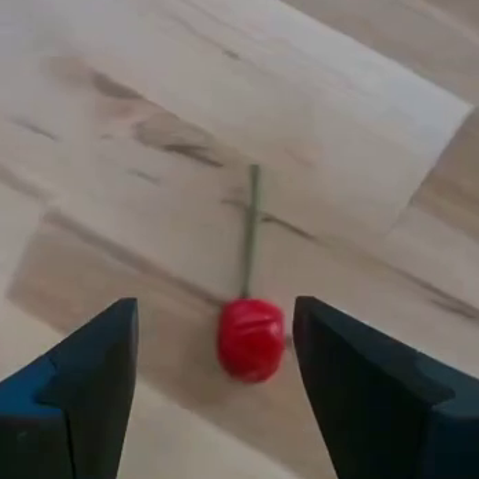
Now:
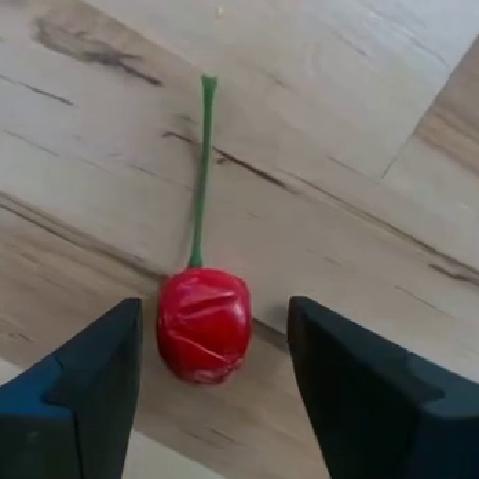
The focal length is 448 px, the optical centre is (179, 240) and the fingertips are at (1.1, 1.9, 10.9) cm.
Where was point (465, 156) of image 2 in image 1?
[454, 217]
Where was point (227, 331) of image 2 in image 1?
[268, 344]
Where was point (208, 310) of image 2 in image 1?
[254, 328]
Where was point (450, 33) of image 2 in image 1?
[436, 126]
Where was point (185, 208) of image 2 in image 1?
[237, 254]
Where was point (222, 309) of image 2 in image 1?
[265, 328]
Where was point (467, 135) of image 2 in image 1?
[454, 201]
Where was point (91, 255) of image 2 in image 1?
[171, 287]
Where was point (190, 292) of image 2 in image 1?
[241, 315]
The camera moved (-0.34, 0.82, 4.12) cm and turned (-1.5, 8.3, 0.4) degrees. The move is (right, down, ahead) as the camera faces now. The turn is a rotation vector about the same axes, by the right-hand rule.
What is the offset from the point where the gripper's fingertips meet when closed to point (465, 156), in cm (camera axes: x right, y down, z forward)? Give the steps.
Match in image 1: (454, 217)
Lens distortion: small
Corrected for the turn = (454, 217) rotated by (1.5, -8.3, -0.4) degrees = (372, 206)
Shift in x = 372 - 465 = -93 px
Pixels from centre = 372 - 179 = 193 px
Depth = (focal length * move right - pixels from centre * move ahead) / shift = (448 * (-0.34) - 193 * 4.12) / (-93) = (-152.32 - 795.16) / (-93) = -947.48 / (-93) = 10.2 cm
Right of the camera = (x - centre x) * depth / focal length = (465 - 179) * 10.2 / 448 = 6.5 cm
Down from the camera = (y - centre y) * depth / focal length = (156 - 240) * 10.2 / 448 = -1.9 cm
Offset = (right, down, depth) - fingertips = (6.5, -1.9, 10.2) - (1.1, 1.9, 10.9) = (5.4, -3.8, -0.7) cm
Would the fingertips close on that exact spot? no
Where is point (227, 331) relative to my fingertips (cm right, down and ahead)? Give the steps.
Match in image 1: (268, 344)
Lens distortion: small
Corrected for the turn = (268, 344) rotated by (1.5, -8.3, -0.4) degrees = (202, 330)
Shift in x = 202 - 227 = -25 px
Pixels from centre = 202 - 179 = 23 px
Depth = (focal length * move right - pixels from centre * move ahead) / shift = (448 * (-0.34) - 23 * 4.12) / (-25) = (-152.32 - 94.76) / (-25) = -247.08 / (-25) = 9.9 cm
Right of the camera = (x - centre x) * depth / focal length = (227 - 179) * 9.9 / 448 = 1.1 cm
Down from the camera = (y - centre y) * depth / focal length = (331 - 240) * 9.9 / 448 = 2.0 cm
Offset = (right, down, depth) - fingertips = (1.1, 2.0, 9.9) - (1.1, 1.9, 10.9) = (0.0, 0.1, -1.0) cm
Would the fingertips close on that exact spot? yes
